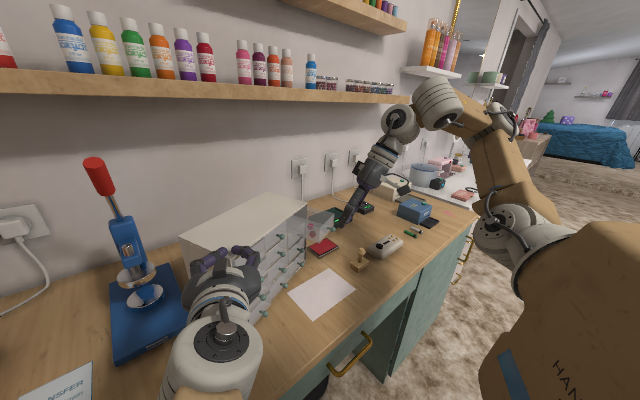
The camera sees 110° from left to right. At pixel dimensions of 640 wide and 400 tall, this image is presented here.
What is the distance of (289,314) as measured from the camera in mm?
525

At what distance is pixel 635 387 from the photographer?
17.7 cm

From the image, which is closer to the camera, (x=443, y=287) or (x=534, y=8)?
(x=443, y=287)

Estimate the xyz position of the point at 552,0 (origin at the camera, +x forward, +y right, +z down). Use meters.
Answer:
(2.350, 2.412, -2.069)

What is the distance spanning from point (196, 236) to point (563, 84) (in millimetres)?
9697

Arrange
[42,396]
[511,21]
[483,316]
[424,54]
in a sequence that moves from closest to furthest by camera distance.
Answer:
[42,396] → [424,54] → [483,316] → [511,21]

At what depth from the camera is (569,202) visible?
3228 mm

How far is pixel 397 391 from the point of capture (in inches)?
41.18

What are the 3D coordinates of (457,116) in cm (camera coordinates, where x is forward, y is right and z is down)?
(41.8, 25.3, -15.4)

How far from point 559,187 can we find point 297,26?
16.797ft

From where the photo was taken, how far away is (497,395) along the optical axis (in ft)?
1.044

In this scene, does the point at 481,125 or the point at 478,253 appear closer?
the point at 481,125

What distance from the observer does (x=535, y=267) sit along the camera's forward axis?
0.273 metres

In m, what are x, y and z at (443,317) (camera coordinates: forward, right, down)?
(1.416, 0.772, 0.734)

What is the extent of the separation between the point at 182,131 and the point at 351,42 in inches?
29.94

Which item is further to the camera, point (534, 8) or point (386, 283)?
point (534, 8)

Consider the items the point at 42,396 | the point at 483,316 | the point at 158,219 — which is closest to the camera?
the point at 42,396

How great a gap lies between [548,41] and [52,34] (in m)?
4.954

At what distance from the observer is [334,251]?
0.746 metres

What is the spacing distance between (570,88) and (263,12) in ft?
30.487

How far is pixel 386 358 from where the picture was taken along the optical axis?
3.284 feet

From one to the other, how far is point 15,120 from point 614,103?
982.7cm

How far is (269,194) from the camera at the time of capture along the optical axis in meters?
0.646
